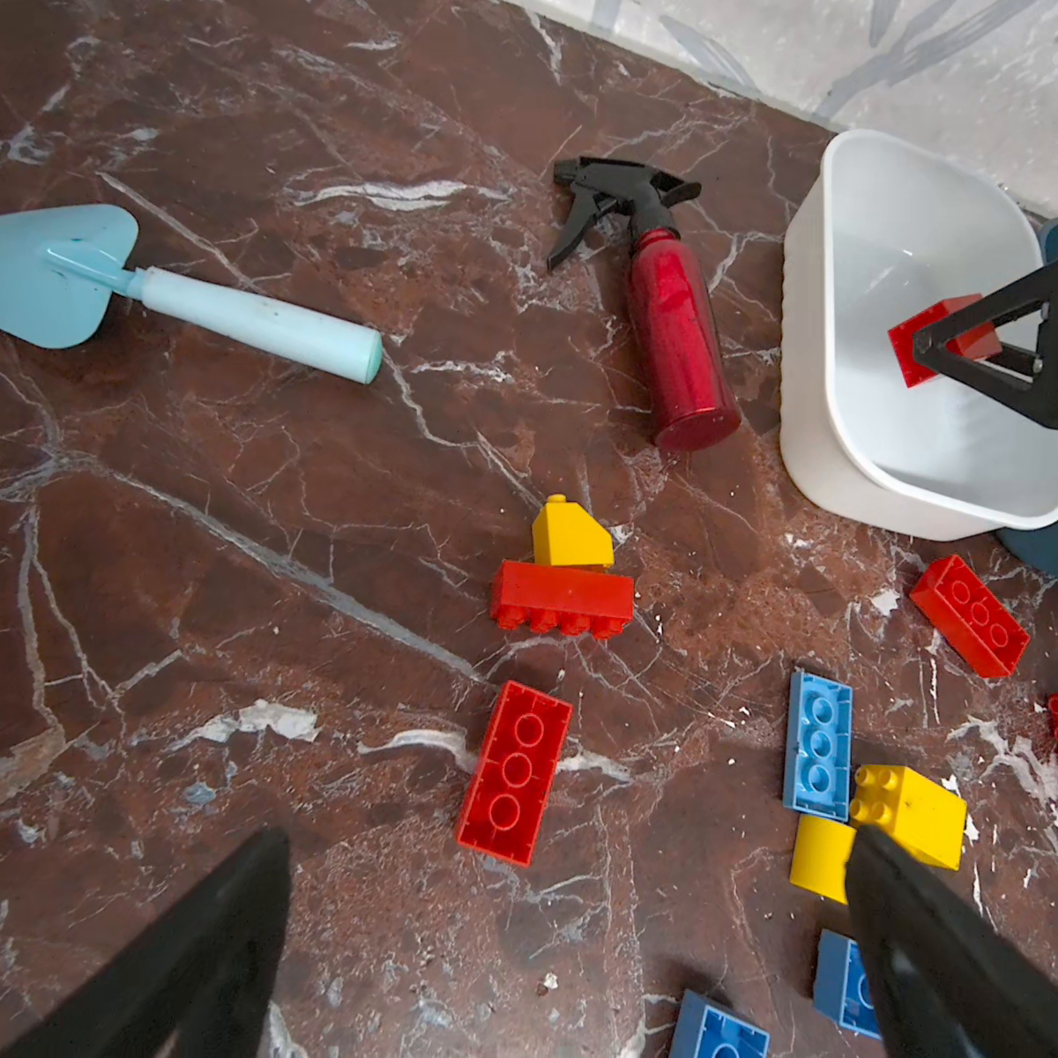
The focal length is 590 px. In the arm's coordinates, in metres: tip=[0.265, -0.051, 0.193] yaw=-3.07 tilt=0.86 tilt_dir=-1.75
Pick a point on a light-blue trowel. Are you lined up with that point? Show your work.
Light-blue trowel: pixel (92, 284)
Where the gripper would land if lowered vertically: (442, 803)
Gap right in the image ≈ -0.169 m
Gap up in the image ≈ 0.200 m
Image right, in the arm's axes = (cos(yaw), sin(yaw)) = (cos(-3.07), sin(-3.07)) = (-0.997, -0.072)
Image up, in the arm's axes = (-sin(yaw), cos(yaw)) = (0.072, -0.997)
Move = gap right × image right + gap up × image up = -0.169 × (-0.997, -0.072) + 0.200 × (0.072, -0.997) = (0.183, -0.187) m
Goal = tip + move = (0.265, -0.051) + (0.183, -0.187) = (0.448, -0.238) m
Distance to move = √(0.183² + (-0.187)²) = 0.262 m
Lined up (within 0.02 m)? 0.262 ≥ 0.02, so no
